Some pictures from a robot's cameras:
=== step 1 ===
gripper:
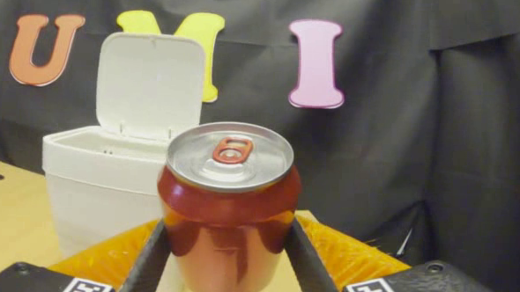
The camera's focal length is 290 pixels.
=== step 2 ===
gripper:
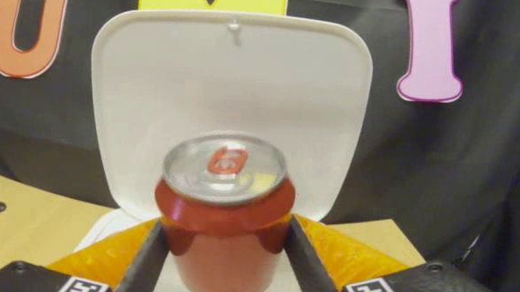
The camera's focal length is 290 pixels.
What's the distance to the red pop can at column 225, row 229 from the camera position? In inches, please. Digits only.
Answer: 4.2
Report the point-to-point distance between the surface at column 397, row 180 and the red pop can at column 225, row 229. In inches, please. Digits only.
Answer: 24.2
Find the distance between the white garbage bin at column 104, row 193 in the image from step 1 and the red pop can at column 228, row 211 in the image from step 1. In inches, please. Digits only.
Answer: 10.4
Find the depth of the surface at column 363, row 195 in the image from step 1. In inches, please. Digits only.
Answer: 34.7
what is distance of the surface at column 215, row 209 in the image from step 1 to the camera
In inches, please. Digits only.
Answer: 4.1
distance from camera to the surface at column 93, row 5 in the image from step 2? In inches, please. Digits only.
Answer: 17.8
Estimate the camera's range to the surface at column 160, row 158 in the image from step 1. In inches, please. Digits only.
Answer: 19.0
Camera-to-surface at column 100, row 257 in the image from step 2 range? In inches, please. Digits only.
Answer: 3.8
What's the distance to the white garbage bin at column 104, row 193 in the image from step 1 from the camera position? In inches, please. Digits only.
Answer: 11.8
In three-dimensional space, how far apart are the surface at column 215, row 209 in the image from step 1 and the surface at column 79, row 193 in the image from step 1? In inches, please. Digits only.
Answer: 11.1
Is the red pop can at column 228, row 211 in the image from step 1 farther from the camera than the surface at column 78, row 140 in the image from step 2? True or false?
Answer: False
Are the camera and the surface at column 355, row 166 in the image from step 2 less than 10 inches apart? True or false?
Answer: False
